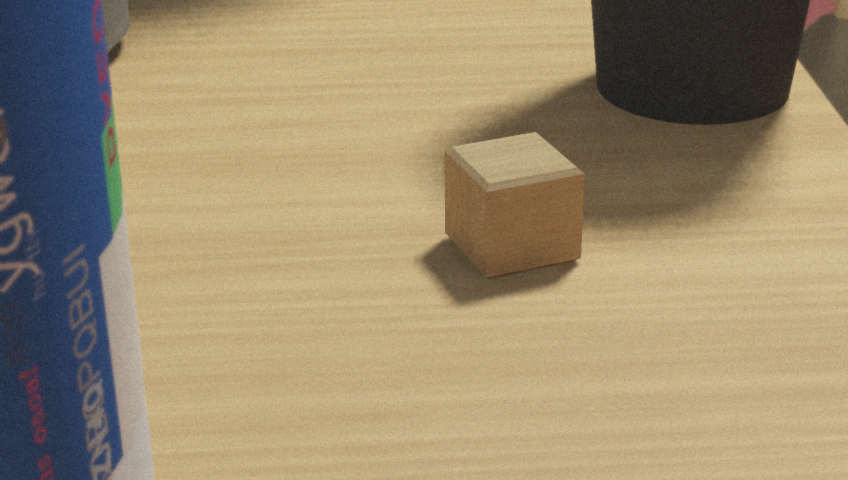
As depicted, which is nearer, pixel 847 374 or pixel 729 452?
pixel 729 452

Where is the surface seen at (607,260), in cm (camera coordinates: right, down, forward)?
(3.9, 0.4, 32.7)

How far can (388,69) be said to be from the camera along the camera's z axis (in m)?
0.425

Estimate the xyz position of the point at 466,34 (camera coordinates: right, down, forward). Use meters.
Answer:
(0.012, -0.060, 0.449)

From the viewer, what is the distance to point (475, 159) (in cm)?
32.0

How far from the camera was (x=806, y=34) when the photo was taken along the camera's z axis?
1774 millimetres

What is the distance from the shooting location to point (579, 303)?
311 mm

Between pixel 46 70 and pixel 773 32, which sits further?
pixel 773 32

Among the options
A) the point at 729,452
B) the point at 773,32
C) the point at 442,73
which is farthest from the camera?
the point at 442,73

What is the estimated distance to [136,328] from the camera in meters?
0.206

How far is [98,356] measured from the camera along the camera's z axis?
0.613ft

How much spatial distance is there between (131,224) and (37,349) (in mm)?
171

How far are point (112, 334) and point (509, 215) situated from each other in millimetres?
136

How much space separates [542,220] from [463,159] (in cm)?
2.1

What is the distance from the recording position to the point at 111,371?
0.192 m

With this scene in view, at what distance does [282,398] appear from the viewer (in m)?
0.281

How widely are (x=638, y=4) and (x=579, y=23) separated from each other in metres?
0.078
